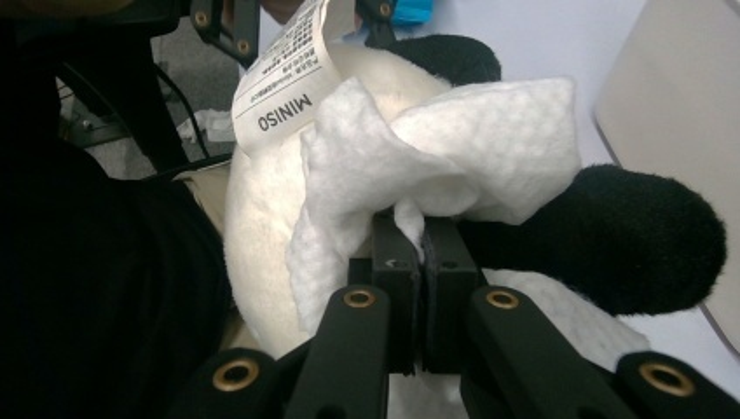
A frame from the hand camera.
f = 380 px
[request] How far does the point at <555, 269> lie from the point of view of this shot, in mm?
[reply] 96 mm
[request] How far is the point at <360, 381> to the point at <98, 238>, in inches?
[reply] 15.2 in
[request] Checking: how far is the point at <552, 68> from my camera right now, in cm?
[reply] 37.2 cm
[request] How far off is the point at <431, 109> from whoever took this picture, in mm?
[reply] 88 mm
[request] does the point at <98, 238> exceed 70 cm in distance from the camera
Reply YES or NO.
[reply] NO
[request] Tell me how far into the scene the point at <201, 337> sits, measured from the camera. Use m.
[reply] 0.381 m
